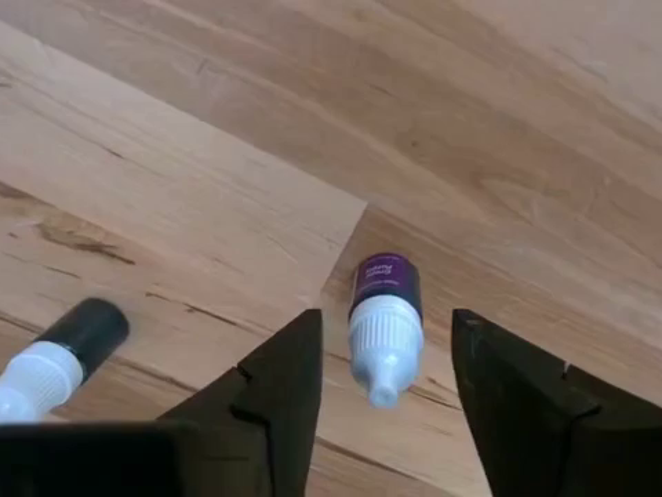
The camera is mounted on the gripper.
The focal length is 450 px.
measured depth of the dark-bodied bottle near (x=46, y=359): 122mm.
measured depth of point (x=356, y=472): 165mm.
measured depth of the purple-bodied bottle near (x=384, y=307): 103mm.
measured depth of point (x=331, y=285): 134mm.
measured depth of point (x=647, y=407): 59mm.
measured depth of point (x=217, y=198): 127mm.
depth at point (x=189, y=31): 110mm.
